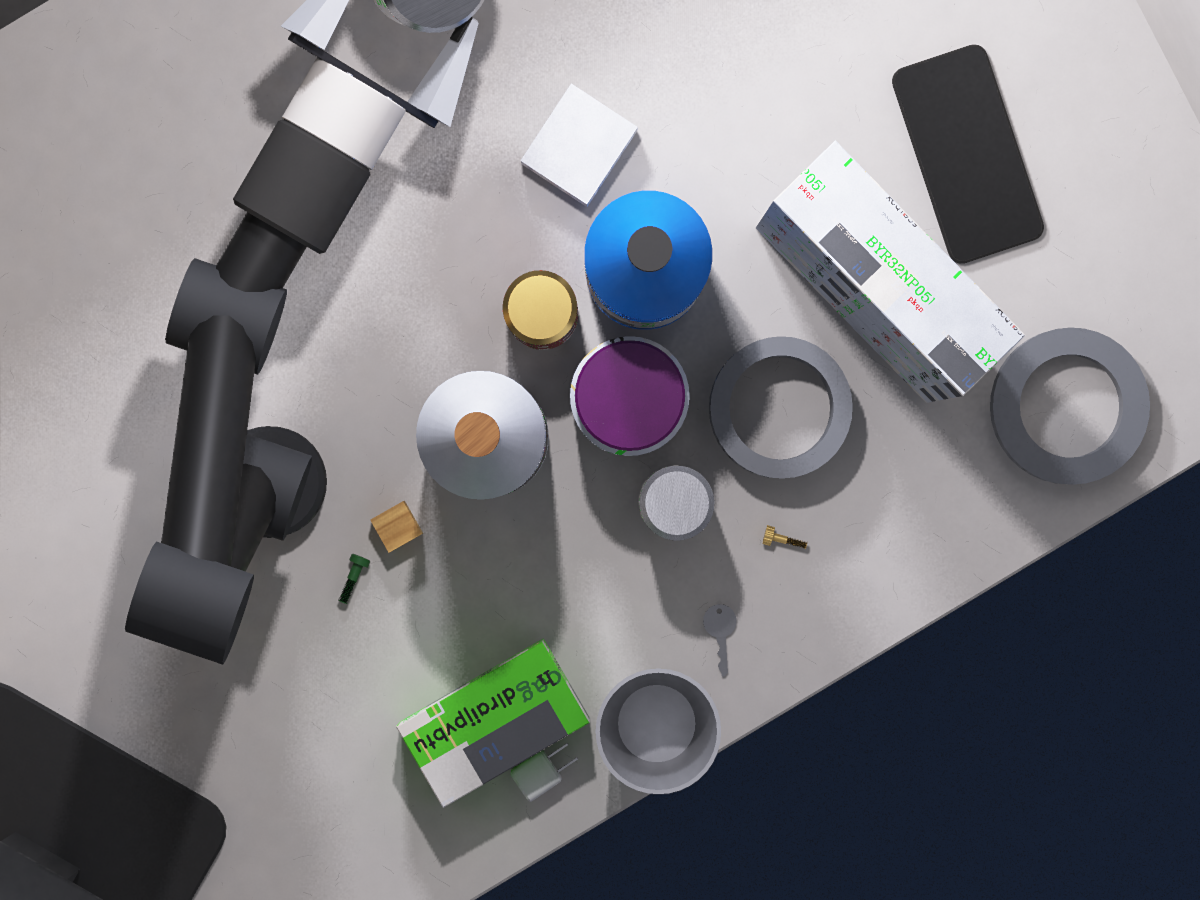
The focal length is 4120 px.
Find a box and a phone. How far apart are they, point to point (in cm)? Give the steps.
Box: pixel (493, 723), depth ≈ 298.5 cm
Phone: pixel (967, 154), depth ≈ 304.4 cm
Gap in the image plane ≈ 54.3 cm
Depth gap = 304.4 − 298.5 = 5.9 cm
Straight-line distance = √(gap in the image plane² + depth gap²) = √(54.3² + 5.9²) = 54.6 cm
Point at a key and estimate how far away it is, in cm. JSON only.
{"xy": [720, 630], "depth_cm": 304.7}
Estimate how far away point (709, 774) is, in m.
3.94
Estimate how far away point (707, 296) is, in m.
3.05
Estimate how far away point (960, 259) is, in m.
3.04
